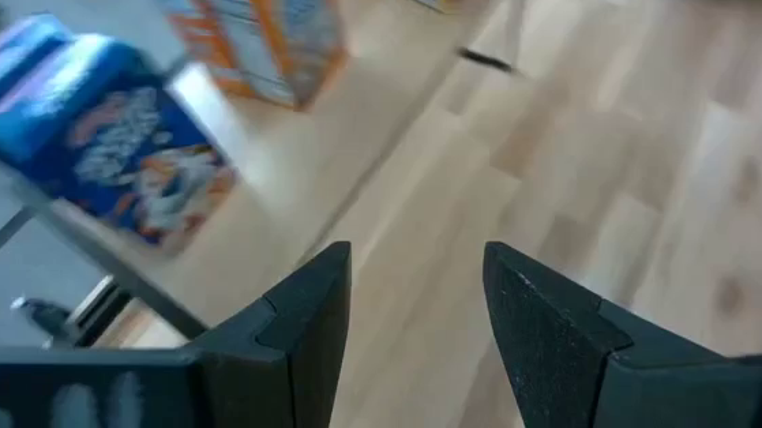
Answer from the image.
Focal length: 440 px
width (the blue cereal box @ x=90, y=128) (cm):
7.3
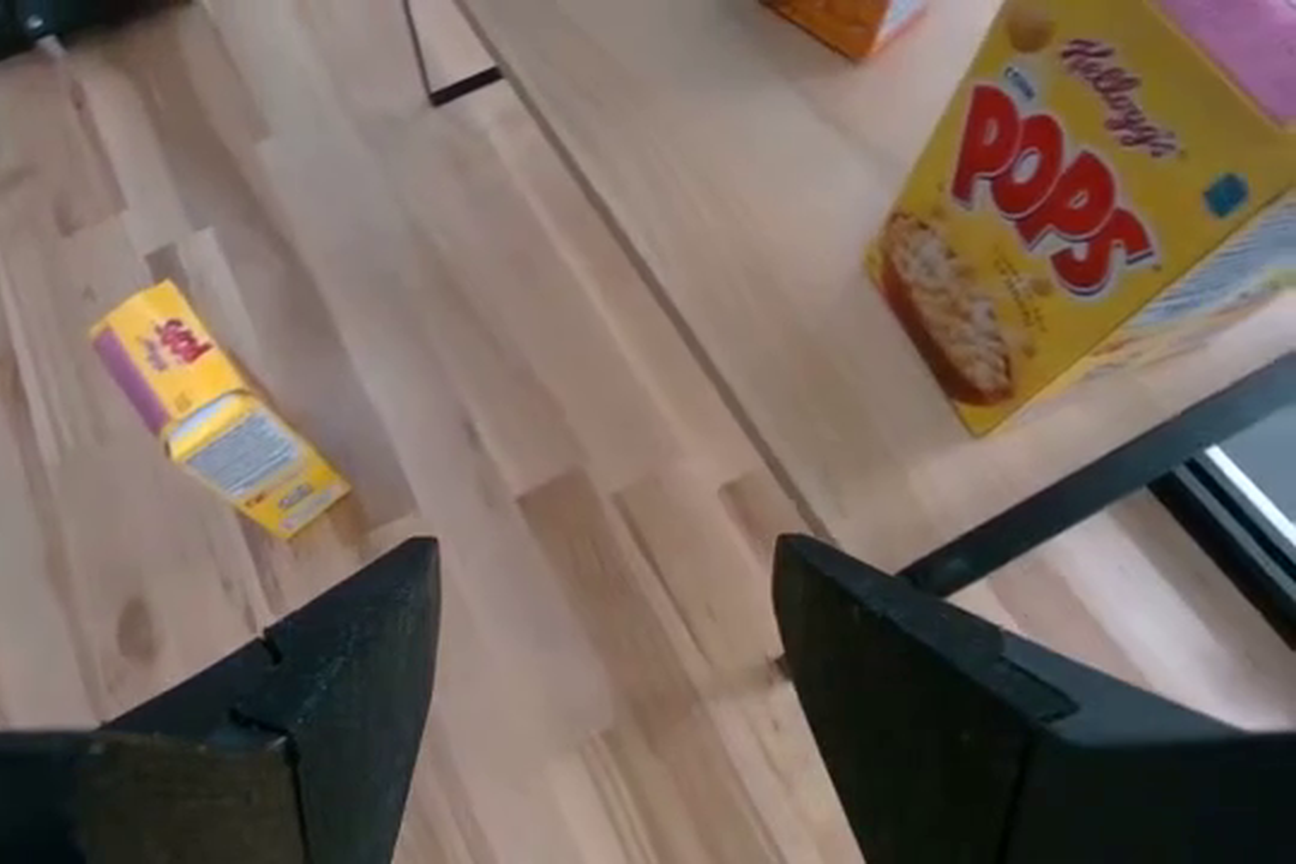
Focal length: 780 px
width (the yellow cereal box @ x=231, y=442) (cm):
3.9
